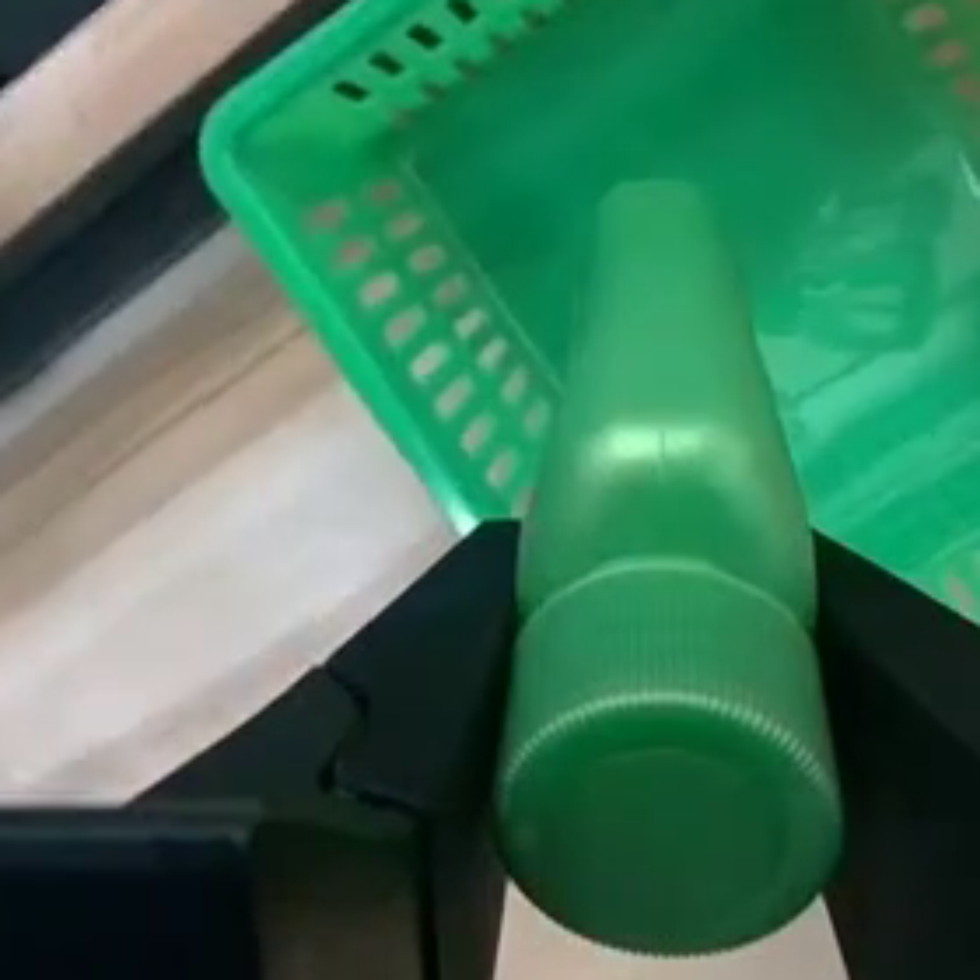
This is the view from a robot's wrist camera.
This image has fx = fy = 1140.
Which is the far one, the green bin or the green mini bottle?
The green bin is further away.
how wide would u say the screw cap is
About 2.0 centimetres, judging by the image.
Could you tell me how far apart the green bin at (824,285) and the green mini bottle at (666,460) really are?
Straight line: 13.5 centimetres.
